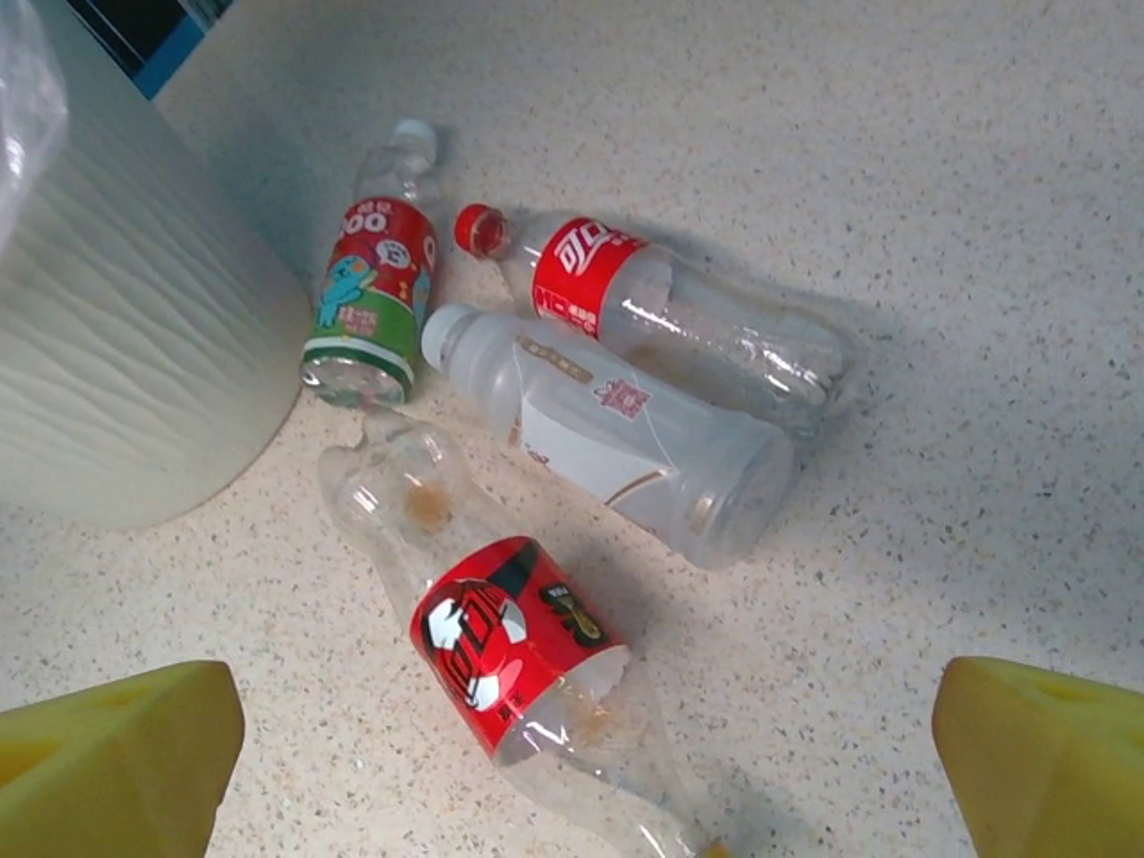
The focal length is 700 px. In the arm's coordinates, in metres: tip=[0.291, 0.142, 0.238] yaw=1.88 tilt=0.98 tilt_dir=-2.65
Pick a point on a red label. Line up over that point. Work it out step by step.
Red label: at (578, 267)
Going straight down, the gripper lands at: (730, 774)
Gap right in the image ≈ -0.044 m
Gap up in the image ≈ 0.226 m
Image right, in the arm's axes = (cos(yaw), sin(yaw)) = (cos(1.88), sin(1.88)) = (-0.304, 0.953)
Image up, in the arm's axes = (-sin(yaw), cos(yaw)) = (-0.953, -0.304)
Move = gap right · image right + gap up · image up = -0.044 · (-0.304, 0.953) + 0.226 · (-0.953, -0.304) = (-0.202, -0.111) m
Target = tip + move = (0.291, 0.142) + (-0.202, -0.111) = (0.089, 0.031) m
Distance to move = √((-0.202)² + (-0.111)²) = 0.230 m
Already lined up (within 0.02 m)? 0.230 ≥ 0.02, so no
